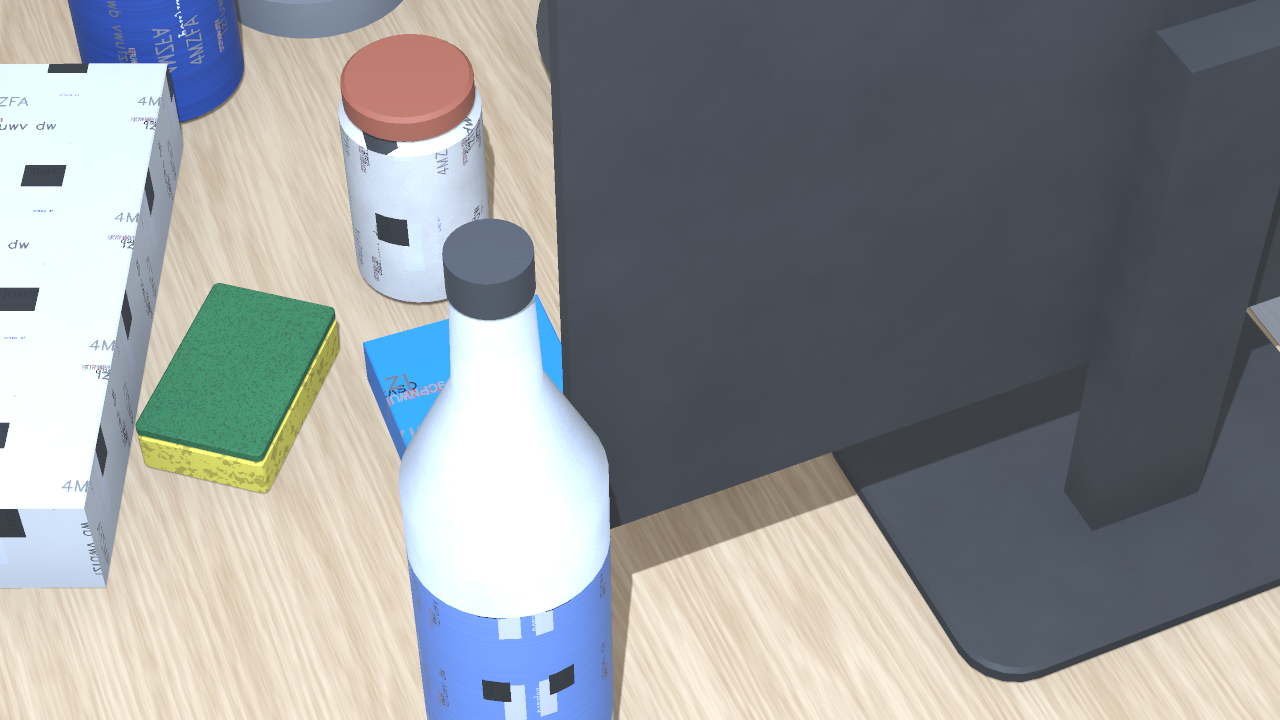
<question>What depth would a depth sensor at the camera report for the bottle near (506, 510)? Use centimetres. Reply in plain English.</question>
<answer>The camera sees the bottle near (506, 510) at a depth of 85.2 centimeters.</answer>
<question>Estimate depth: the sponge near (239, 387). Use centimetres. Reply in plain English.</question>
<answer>Measured from the camera, the sponge near (239, 387) is 112.2 centimeters away.</answer>
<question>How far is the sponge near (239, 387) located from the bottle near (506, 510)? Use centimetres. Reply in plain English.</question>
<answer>The sponge near (239, 387) and the bottle near (506, 510) are 30.5 centimeters apart.</answer>
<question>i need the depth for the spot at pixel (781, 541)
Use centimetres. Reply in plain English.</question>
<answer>The camera is separated from the spot at pixel (781, 541) by 109.8 centimeters.</answer>
